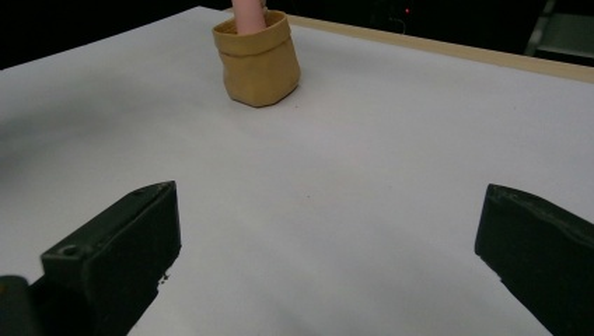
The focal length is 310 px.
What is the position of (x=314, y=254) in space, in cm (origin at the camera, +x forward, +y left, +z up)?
(19.0, -1.2, -5.3)

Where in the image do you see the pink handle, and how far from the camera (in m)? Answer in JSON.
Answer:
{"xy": [248, 16], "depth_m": 0.306}

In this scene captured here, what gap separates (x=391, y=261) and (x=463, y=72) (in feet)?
0.877

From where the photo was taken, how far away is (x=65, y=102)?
0.374m

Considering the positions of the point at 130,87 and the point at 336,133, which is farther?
the point at 130,87

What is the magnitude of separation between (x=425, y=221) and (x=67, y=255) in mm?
193

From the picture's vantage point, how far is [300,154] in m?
0.262

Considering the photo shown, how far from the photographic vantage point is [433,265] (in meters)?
0.177

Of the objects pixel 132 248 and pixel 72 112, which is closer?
pixel 132 248

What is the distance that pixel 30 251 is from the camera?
21.2 cm

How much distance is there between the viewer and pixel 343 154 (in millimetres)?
257

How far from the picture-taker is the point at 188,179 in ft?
0.823

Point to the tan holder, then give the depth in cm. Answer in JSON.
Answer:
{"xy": [258, 59], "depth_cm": 28.9}

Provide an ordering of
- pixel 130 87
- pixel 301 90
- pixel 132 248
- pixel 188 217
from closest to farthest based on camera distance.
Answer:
pixel 132 248 < pixel 188 217 < pixel 301 90 < pixel 130 87

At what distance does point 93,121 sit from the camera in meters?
0.336

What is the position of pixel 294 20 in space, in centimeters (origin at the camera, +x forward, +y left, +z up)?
(59.4, 0.2, 29.2)

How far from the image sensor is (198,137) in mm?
294

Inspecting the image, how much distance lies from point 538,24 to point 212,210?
5.240 feet

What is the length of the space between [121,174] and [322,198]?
178 mm
